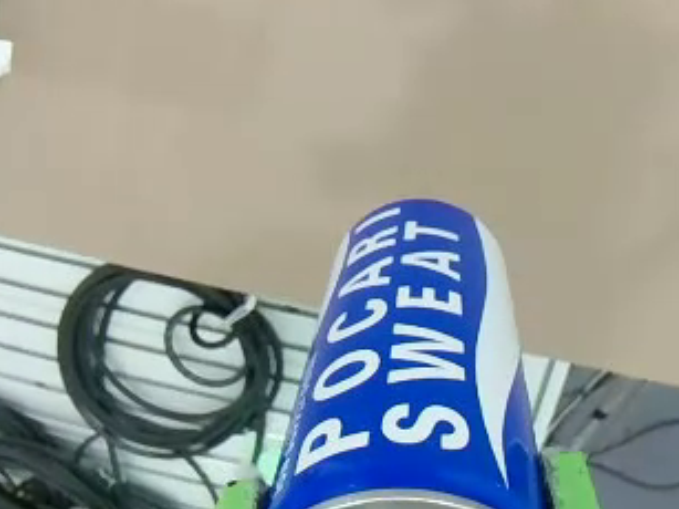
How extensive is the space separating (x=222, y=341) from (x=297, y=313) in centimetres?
6.1

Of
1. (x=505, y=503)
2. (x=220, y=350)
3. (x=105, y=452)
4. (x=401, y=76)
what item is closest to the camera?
(x=505, y=503)

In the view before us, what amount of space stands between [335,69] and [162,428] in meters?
0.371

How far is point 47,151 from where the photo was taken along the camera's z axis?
429 mm

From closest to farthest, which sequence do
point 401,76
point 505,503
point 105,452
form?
1. point 505,503
2. point 401,76
3. point 105,452

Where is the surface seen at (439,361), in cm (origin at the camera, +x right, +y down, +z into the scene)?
(1.8, 1.9, 14.4)

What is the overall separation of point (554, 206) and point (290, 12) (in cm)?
17.0

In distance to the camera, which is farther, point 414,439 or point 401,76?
point 401,76

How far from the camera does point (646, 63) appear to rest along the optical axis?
38.2cm

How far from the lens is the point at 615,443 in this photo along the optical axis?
4.937 ft

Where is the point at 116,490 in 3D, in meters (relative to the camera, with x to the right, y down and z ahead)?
(-0.200, 0.200, 0.666)

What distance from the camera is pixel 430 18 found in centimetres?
38.6

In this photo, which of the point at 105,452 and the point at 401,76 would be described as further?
the point at 105,452

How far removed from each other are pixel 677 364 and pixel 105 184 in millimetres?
343

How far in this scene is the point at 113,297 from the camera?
1.985 feet

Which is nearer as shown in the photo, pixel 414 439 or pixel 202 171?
pixel 414 439

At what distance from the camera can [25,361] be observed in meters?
0.653

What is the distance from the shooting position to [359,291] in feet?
0.574

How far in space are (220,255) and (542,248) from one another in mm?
176

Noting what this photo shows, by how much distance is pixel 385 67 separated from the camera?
1.303ft

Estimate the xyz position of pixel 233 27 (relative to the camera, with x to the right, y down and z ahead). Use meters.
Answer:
(-0.056, -0.114, 0.397)

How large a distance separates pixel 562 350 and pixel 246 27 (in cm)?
24.8

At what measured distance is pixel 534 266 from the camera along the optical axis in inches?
16.81
